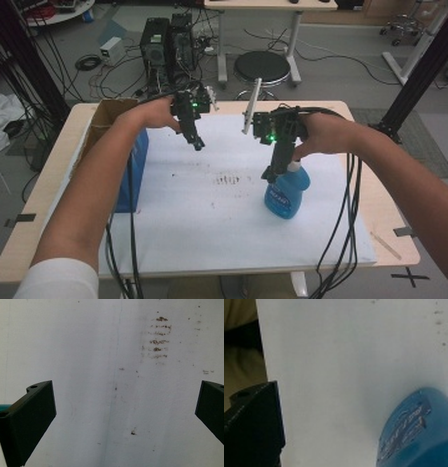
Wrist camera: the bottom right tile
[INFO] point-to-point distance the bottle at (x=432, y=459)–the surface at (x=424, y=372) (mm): 165
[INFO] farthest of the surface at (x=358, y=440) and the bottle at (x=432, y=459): surface at (x=358, y=440)
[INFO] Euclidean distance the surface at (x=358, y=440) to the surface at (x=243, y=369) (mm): 269
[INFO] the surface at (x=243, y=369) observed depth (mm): 503
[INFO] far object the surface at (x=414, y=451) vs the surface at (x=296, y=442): surface at (x=296, y=442)
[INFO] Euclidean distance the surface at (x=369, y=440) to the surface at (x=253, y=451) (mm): 239
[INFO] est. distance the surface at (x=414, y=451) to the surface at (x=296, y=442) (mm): 198
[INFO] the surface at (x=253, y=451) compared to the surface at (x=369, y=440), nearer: surface at (x=253, y=451)
